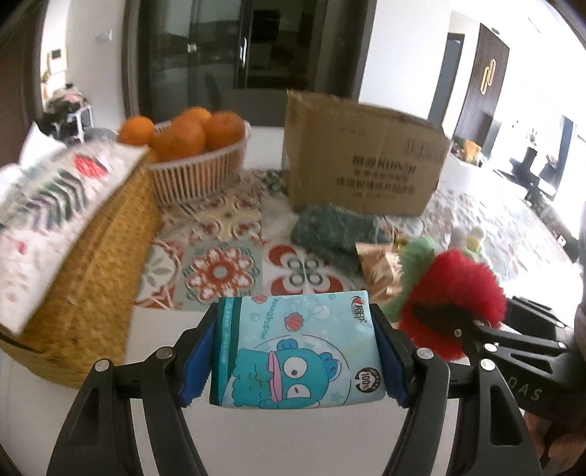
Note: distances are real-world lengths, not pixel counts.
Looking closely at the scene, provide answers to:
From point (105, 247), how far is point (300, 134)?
23.6cm

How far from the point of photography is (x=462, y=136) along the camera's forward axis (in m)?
2.237

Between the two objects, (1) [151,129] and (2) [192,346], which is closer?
(2) [192,346]

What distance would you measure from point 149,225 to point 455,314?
0.312 metres

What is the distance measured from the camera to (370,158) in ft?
0.912

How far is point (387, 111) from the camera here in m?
0.365

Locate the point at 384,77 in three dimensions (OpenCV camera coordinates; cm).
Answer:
(60.0, -106.6, 119.7)

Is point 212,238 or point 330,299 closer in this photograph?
point 330,299

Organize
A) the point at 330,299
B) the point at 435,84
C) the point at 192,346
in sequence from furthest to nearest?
the point at 435,84 → the point at 330,299 → the point at 192,346

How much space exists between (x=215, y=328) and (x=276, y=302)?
0.030 meters

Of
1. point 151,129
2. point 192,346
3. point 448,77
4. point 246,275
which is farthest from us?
point 448,77

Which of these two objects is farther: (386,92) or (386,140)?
(386,92)

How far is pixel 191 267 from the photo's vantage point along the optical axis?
0.243 meters

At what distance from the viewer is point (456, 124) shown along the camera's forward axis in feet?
7.012

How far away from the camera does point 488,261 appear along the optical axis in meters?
0.231

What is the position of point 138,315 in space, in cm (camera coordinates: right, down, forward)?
(-15.5, 7.6, 18.9)

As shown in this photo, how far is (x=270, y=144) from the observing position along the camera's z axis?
1.740 feet

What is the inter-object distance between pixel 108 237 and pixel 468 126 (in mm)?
3429

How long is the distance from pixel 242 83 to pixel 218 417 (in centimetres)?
160.9

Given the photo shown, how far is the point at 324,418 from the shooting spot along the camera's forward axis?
14.5cm

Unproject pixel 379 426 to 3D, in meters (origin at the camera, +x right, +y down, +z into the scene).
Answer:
(0.073, 0.157, 0.139)

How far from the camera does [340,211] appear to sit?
0.969 ft

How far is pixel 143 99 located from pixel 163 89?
0.524 feet
